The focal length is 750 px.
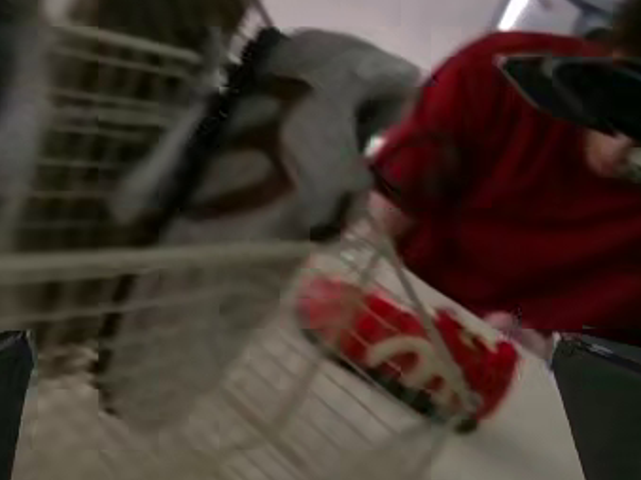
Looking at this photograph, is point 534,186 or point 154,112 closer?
point 154,112

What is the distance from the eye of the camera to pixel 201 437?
40.2 cm

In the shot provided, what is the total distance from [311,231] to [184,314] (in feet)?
0.192

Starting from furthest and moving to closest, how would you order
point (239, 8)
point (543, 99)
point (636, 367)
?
point (543, 99) → point (239, 8) → point (636, 367)

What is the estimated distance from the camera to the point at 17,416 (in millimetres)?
90

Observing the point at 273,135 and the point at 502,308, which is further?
the point at 502,308

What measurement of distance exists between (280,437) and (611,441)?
14.17 inches

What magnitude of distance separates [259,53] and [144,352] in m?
0.125

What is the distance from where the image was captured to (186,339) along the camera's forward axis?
292 millimetres

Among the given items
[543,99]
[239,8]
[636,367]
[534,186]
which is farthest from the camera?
[534,186]

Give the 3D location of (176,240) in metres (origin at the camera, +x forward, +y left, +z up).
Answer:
(0.290, 0.056, 0.000)

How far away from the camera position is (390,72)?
28.4 cm

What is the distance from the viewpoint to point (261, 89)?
287mm

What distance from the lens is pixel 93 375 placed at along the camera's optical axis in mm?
290

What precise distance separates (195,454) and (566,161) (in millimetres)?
729

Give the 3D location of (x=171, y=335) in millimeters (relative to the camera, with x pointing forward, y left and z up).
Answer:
(287, 58, -37)

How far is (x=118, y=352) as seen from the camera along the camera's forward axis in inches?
11.08

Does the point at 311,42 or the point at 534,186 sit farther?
the point at 534,186

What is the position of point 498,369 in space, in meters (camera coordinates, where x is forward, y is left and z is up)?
(0.498, -0.114, -0.085)

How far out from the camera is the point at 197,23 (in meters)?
0.275

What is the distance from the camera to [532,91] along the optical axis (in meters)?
0.383

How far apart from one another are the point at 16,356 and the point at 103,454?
294 millimetres

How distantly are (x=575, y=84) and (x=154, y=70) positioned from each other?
200 millimetres
